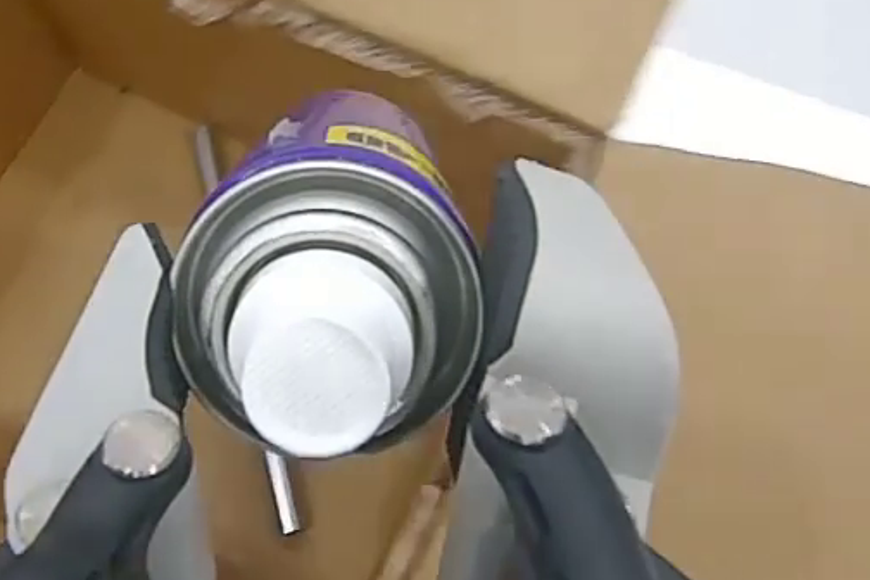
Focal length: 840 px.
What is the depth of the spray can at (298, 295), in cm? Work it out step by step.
Physical size: about 4.0 cm
Opposite edges: (178, 354), (462, 217)
Apparent size = sqrt((462 - 178)^2 + (354 - 217)^2) = 315 px
Depth = focal length * physical size / apparent size = 840 * 4.0 / 315 = 10.7 cm
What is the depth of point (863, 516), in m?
0.220
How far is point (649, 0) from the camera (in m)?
0.310
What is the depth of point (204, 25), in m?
0.377
